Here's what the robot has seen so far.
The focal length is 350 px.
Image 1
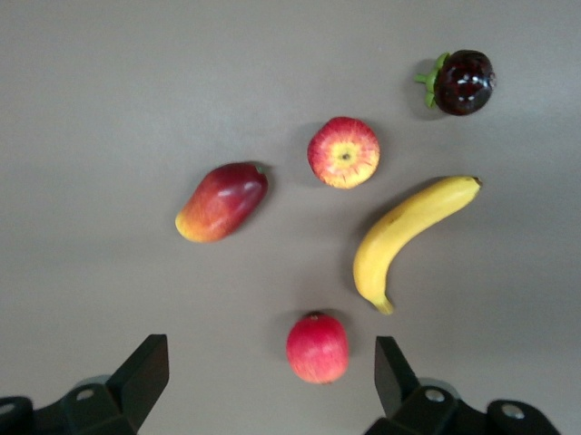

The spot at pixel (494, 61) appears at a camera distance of 369 mm.
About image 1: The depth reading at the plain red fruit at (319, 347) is 404 mm.
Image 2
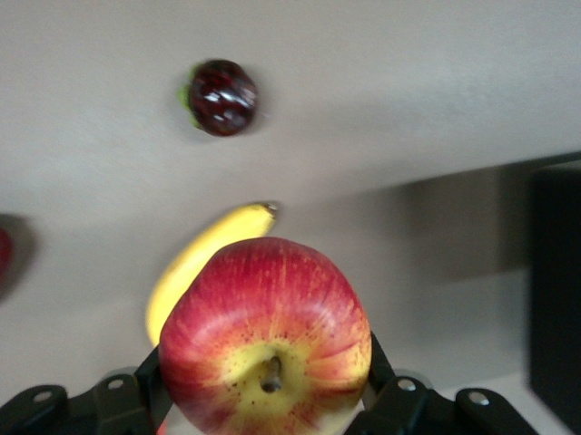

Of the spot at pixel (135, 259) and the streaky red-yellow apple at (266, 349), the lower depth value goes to the streaky red-yellow apple at (266, 349).
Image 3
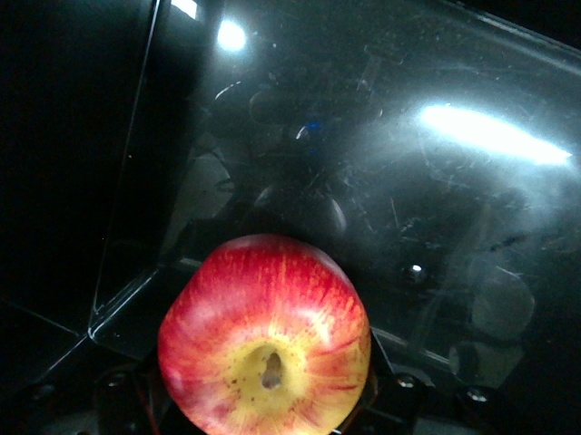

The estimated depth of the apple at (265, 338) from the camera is 109 mm.
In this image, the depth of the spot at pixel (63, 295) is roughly 162 mm.
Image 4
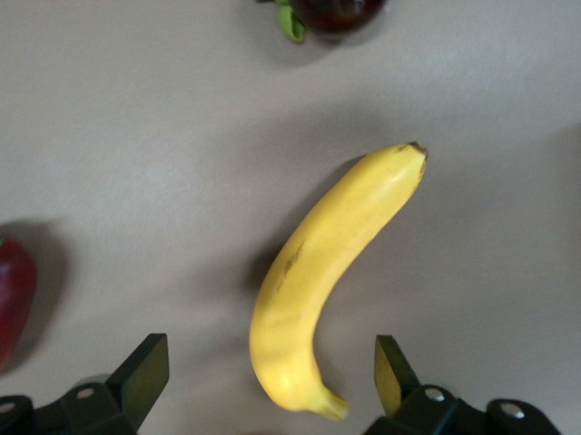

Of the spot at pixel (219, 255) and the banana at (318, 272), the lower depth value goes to the banana at (318, 272).
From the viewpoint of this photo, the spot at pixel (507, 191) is 240 mm away.
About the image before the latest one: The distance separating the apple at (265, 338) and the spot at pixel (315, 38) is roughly 117 mm.
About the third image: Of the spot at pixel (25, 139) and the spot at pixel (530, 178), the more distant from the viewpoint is the spot at pixel (530, 178).
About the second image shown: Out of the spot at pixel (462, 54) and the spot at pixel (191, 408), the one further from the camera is the spot at pixel (462, 54).
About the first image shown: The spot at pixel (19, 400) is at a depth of 99 mm.
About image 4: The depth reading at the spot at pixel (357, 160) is 228 mm.
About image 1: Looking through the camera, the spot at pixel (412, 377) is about 118 mm away.
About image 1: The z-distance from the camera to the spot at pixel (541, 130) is 380 mm.
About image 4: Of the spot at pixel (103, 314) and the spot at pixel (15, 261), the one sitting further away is the spot at pixel (103, 314).
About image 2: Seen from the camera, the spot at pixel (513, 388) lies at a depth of 434 mm.
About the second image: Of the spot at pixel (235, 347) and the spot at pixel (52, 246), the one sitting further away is the spot at pixel (52, 246).
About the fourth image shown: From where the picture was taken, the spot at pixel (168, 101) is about 210 mm away.
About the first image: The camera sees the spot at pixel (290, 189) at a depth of 425 mm.
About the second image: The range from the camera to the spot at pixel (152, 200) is 334 mm.
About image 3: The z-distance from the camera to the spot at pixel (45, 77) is 111 mm.
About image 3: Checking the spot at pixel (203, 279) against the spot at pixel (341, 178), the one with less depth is the spot at pixel (203, 279).
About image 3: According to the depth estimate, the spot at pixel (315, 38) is 142 mm from the camera.
